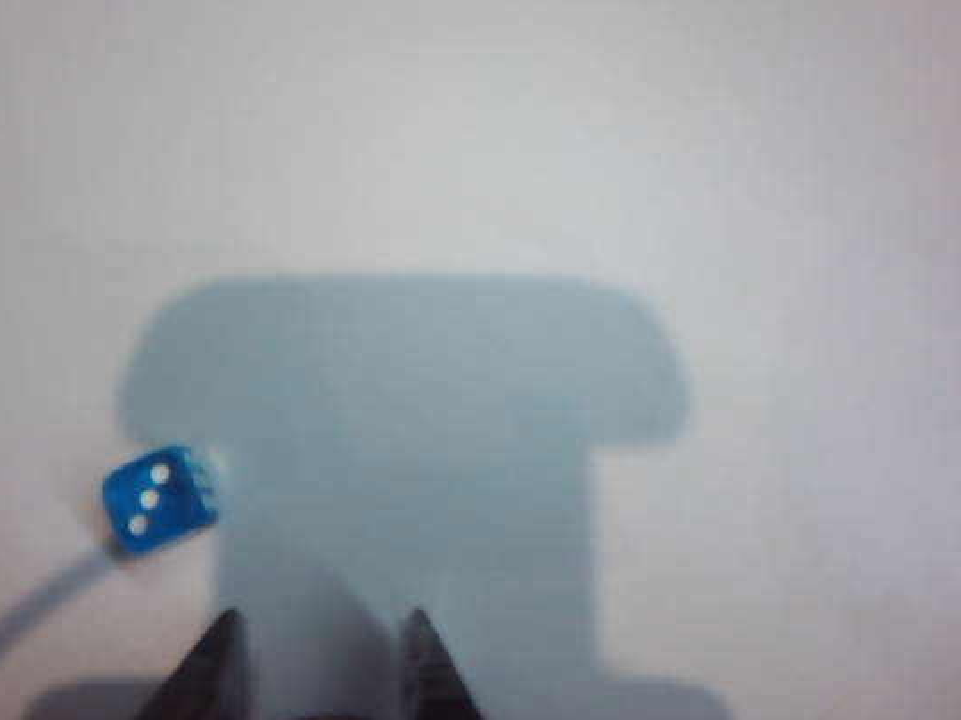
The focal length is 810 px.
[request] What move in the plane perpendicular to the gripper's axis makes the tool tip face the blue die head-on?
[reply] left: 2.4 centimeters, then up: 0.2 centimeters
[request] camera to the blue die distance pls
[reply] 10.9 centimeters
